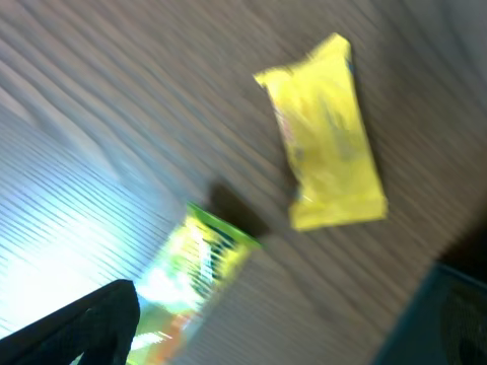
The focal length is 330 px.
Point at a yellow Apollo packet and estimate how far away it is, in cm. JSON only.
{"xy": [309, 85], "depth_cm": 19.6}
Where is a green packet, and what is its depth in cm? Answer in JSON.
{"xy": [195, 267], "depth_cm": 19.8}
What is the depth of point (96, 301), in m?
0.08
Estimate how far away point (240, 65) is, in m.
0.22
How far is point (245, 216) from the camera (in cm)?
22.7
